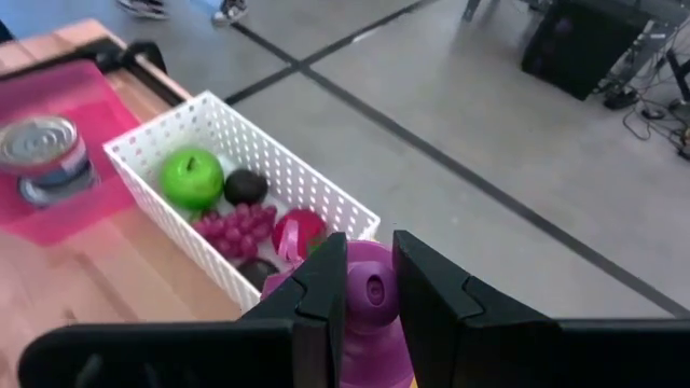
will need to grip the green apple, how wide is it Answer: ~0.077 metres
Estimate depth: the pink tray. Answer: ~0.556 metres
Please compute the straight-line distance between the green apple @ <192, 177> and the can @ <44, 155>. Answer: ~0.176 metres
